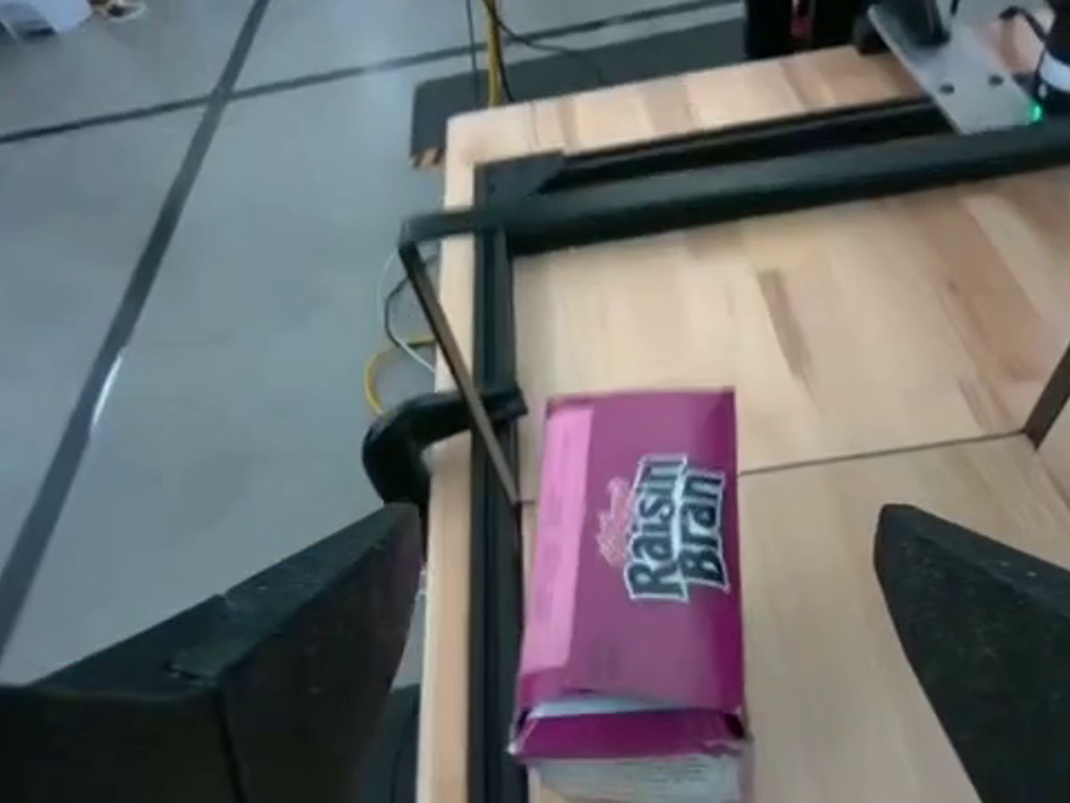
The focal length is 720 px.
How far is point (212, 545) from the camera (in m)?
1.365
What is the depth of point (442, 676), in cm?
27.6
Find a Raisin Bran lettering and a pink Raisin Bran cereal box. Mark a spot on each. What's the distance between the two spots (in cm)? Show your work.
Raisin Bran lettering: pixel (676, 498), depth ~ 13.6 cm
Pink Raisin Bran cereal box: pixel (631, 723), depth ~ 11.6 cm
Difference across the image ~ 3.5 cm
Depth difference = 13.6 - 11.6 = 2.0 cm
Distance = sqrt(difference across the image**2 + depth difference**2) = sqrt(3.5**2 + 2.0**2) = 4.0 cm
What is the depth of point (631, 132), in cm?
51.2
